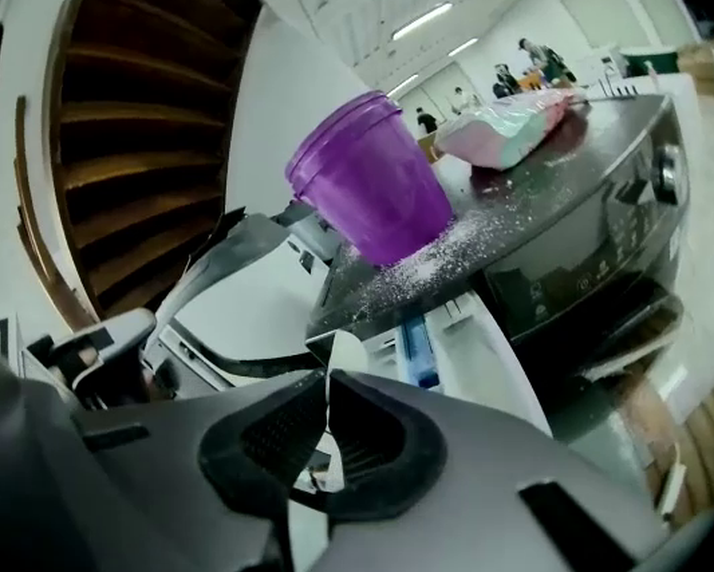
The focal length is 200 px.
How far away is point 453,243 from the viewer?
0.618ft

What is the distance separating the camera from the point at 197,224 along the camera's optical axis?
4.182ft

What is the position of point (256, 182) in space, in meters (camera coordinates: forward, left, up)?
(1.358, 0.783, 0.818)

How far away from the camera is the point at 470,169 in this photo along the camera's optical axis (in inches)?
11.97

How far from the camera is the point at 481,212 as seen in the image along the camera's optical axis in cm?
19.1

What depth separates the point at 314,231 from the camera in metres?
1.10

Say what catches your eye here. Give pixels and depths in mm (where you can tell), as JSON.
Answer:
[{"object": "purple tub", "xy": [373, 184], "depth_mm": 187}, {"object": "washing machine", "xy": [574, 192]}]

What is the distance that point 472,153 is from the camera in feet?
0.80

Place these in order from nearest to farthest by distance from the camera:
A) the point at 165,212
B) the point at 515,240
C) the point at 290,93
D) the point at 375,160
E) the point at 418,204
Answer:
the point at 515,240
the point at 375,160
the point at 418,204
the point at 165,212
the point at 290,93

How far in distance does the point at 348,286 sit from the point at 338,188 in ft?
0.43

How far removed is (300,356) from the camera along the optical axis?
0.47 meters

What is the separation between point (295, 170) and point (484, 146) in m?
0.25

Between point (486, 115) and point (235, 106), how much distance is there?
5.673 ft

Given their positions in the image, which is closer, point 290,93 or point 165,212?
point 165,212

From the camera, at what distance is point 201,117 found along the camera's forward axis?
2.703 feet

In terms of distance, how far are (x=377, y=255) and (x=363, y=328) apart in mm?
94

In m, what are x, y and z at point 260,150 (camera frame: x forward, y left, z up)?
(1.226, 0.708, 1.023)

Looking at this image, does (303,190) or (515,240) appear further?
(303,190)
